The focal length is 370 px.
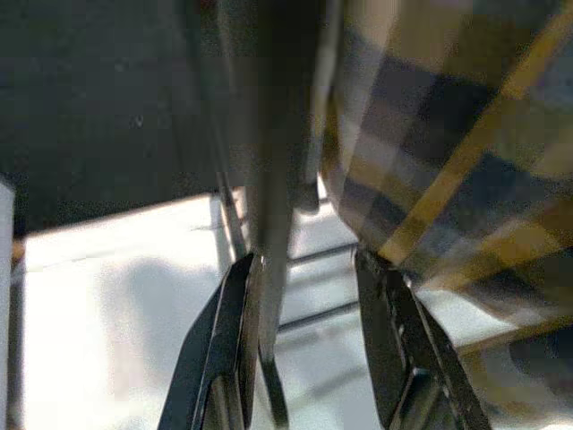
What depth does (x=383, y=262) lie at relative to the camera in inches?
3.83

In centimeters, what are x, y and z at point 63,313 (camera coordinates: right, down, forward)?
(-42.5, 17.8, 67.6)

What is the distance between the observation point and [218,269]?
2.429 feet

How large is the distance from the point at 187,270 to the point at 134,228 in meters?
0.150

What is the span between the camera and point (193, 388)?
64 millimetres

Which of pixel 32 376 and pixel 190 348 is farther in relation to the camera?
pixel 32 376

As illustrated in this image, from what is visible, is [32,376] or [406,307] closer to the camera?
[406,307]

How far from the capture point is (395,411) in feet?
0.280

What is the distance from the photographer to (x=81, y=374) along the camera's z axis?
2.081 ft

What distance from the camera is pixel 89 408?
61.3cm

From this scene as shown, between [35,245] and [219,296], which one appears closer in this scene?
[219,296]

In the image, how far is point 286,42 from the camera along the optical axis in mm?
76

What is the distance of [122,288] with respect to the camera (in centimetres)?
70.6

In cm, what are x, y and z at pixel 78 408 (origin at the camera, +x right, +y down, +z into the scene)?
(-35.9, 31.8, 61.2)

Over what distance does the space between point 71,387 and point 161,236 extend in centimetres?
30.5

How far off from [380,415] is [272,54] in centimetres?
9.2

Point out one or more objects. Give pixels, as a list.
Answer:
- dark rack post (273, 179)

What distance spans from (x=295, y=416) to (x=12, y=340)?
519 millimetres
